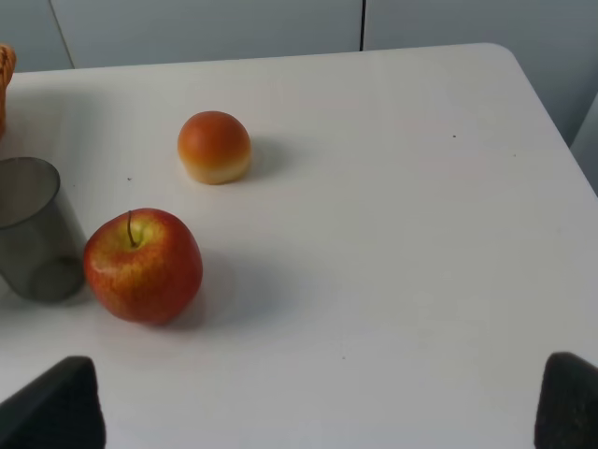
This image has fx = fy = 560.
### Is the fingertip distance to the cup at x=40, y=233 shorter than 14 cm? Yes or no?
No.

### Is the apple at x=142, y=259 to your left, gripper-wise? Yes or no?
Yes.

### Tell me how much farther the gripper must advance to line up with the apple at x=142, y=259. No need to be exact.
Looks like 0.24 m.

